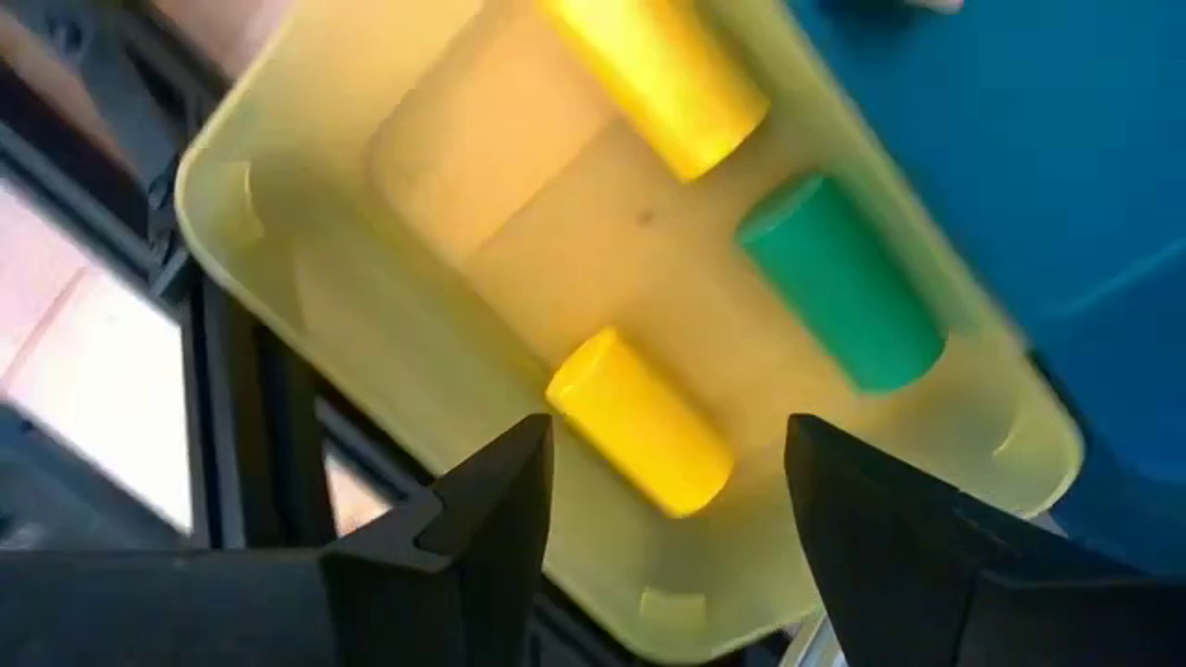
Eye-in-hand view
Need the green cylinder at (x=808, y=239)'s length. 6.6 cm
